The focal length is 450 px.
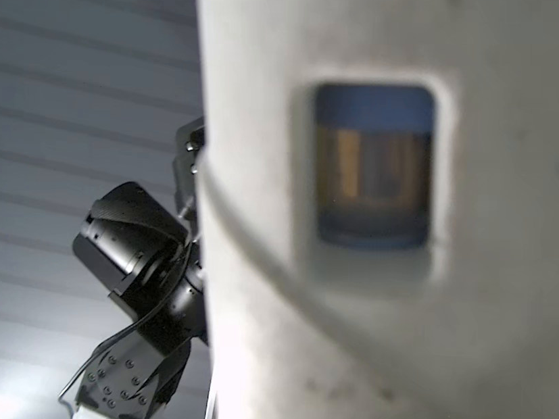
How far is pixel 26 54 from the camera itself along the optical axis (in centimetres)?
68.4

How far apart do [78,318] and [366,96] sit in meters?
0.72

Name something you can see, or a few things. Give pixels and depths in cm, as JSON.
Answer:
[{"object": "black bracket", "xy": [124, 382], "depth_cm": 39.5}]

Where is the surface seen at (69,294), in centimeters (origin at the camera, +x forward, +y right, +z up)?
(69.5, -27.6, -11.1)

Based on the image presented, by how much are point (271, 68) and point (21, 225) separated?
0.73 m

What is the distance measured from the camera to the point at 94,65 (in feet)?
2.19

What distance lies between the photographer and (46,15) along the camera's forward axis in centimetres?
67.6

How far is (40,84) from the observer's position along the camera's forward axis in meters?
0.68

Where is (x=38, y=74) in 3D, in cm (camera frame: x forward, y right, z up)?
(68.3, -30.4, 16.5)

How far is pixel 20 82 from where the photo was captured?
0.69 meters

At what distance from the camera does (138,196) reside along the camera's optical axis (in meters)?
0.40

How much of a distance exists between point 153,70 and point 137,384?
0.40 meters

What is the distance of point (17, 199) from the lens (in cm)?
69.9

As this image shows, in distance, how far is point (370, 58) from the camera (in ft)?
0.15
